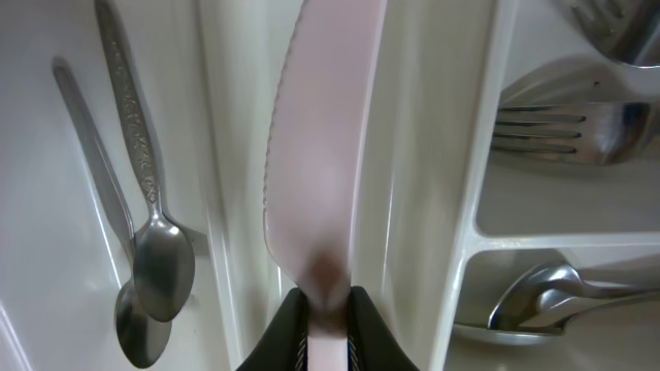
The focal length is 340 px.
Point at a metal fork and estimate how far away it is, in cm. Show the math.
Location: (590, 133)
Edges: (575, 104), (575, 163)
Span in pixels = 163 − 104 = 59 px
Physical span ≈ 2.5 cm
Depth = focal length × physical span / span in pixels = 340 × 2.5 / 59 = 14.4 cm
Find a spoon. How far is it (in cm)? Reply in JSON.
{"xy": [163, 266], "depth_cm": 15.6}
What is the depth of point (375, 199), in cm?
15.8
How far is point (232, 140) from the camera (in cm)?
14.4
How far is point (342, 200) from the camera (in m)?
0.080
